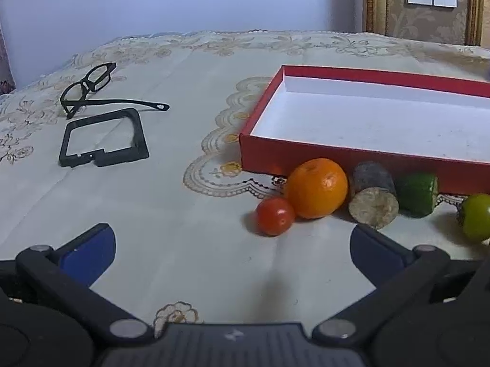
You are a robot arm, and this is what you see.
When the red box located at (451, 128) is dragged toward the photo's centre, which side of it leads, left or right?
=> left
If x were measured rightward from the left edge, which of the green tomato located at (481, 214) and the image centre would have the higher x, the object or the centre?
=> the object
Reading this image like a line of English text, which would you reach first, the green tomato located at (481, 214) or the red tomato located at (276, 214)?
=> the red tomato
